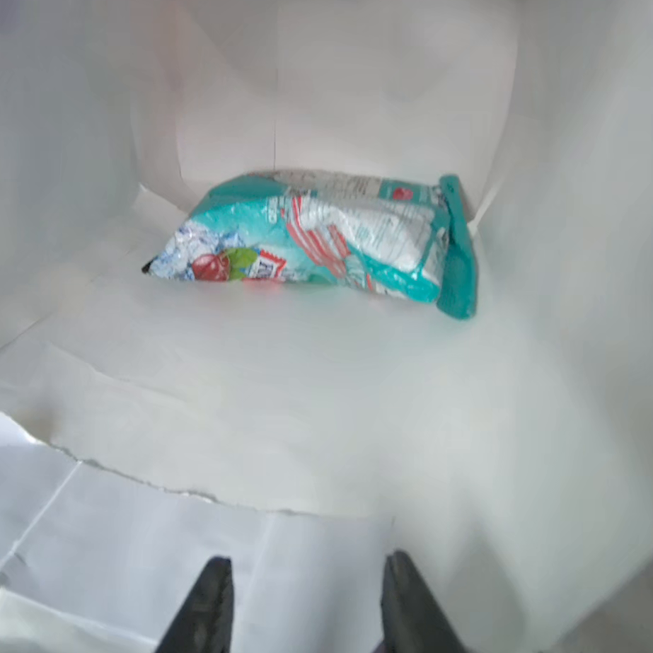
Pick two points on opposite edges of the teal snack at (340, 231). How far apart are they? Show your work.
Physical span ≈ 13.7 cm
Opposite edges: (192, 211), (473, 250)
Span in the image = √((473 - 192)² + (250 - 211)²) = 284 px
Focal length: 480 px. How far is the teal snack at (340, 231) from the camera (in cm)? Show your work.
Depth = focal length × physical span / span in the image = 480 × 13.7 / 284 = 23.2 cm
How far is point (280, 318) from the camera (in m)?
0.224
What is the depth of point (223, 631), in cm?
8.3
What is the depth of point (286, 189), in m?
0.236
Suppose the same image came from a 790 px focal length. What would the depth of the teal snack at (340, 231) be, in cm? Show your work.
Depth = focal length × physical span / span in the image = 790 × 13.7 / 284 = 38.1 cm
